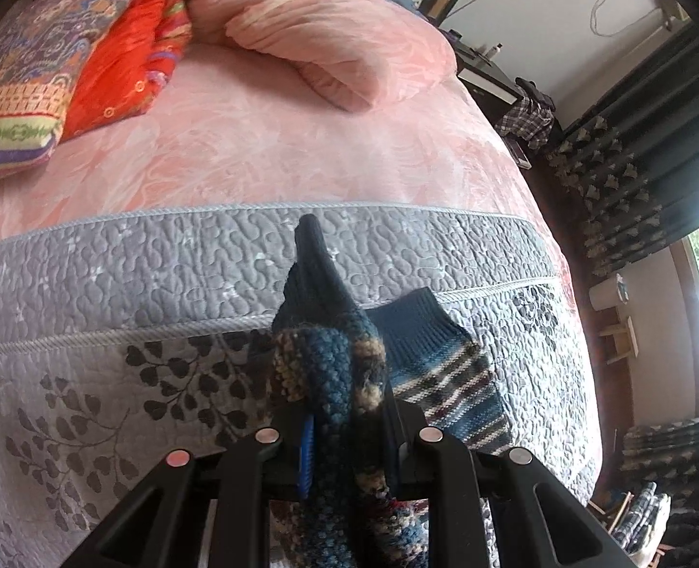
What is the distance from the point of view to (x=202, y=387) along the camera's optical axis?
10.76 inches

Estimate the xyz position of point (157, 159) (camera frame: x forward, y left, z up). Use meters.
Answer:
(0.353, 0.290, 0.195)

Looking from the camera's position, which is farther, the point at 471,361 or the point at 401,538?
the point at 471,361

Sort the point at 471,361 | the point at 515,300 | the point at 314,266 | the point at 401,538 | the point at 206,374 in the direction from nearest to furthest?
the point at 401,538, the point at 314,266, the point at 206,374, the point at 471,361, the point at 515,300

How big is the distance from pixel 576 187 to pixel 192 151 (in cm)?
249.5

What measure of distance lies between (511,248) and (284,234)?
0.474 m

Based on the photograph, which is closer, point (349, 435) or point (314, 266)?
point (349, 435)

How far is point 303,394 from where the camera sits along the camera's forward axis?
0.103m

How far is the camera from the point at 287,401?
0.344 feet

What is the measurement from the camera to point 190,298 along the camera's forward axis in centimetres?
30.4

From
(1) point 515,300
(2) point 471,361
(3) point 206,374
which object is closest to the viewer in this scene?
(3) point 206,374

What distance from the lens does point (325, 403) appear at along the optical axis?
99 millimetres

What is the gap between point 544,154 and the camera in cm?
192.0

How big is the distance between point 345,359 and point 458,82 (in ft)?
4.004

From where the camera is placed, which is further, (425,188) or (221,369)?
(425,188)

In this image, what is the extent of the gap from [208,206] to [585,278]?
2370 millimetres

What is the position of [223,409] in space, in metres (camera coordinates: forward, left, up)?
(0.273, 0.134, -0.131)

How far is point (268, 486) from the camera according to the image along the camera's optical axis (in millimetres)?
64

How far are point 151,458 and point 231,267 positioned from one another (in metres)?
0.245

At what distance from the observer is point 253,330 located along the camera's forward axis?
321 millimetres

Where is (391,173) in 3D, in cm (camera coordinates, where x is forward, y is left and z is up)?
(50.6, -7.6, 20.0)

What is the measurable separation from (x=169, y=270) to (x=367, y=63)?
0.464m

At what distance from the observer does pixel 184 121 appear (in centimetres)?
39.4
